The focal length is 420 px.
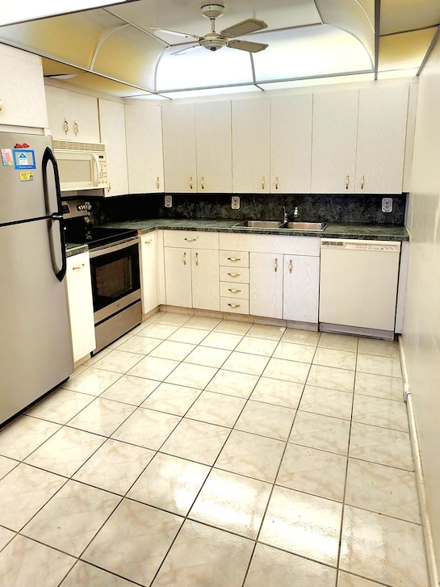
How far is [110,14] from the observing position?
8.68 ft

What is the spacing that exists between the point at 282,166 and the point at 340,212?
754 millimetres

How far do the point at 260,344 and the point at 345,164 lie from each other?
1.83 m

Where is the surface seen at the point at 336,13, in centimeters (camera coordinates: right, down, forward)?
(71, -170, 249)

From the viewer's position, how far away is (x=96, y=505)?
6.43 feet

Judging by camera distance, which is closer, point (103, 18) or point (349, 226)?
point (103, 18)

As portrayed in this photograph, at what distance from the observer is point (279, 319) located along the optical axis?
162 inches

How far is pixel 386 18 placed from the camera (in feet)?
7.09

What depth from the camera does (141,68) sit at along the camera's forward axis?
353 centimetres

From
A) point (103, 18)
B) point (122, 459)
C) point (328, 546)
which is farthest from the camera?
point (103, 18)

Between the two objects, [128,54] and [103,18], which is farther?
[128,54]

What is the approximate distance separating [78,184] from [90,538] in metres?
2.71

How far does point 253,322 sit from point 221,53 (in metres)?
2.44

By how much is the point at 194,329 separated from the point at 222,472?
2.08 m

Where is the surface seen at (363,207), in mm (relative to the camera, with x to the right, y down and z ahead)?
(1431, -852, 4091)

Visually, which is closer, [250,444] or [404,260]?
[250,444]

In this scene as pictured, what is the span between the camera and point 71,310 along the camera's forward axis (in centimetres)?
314

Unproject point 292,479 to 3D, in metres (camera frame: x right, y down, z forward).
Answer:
(0.36, 0.93, 2.09)

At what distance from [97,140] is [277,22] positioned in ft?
6.46

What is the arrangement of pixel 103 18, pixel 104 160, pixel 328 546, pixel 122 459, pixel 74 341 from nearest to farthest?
pixel 328 546, pixel 122 459, pixel 103 18, pixel 74 341, pixel 104 160

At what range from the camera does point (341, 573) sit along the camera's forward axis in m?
1.60

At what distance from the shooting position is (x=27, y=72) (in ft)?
8.92

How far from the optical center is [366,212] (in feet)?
13.4
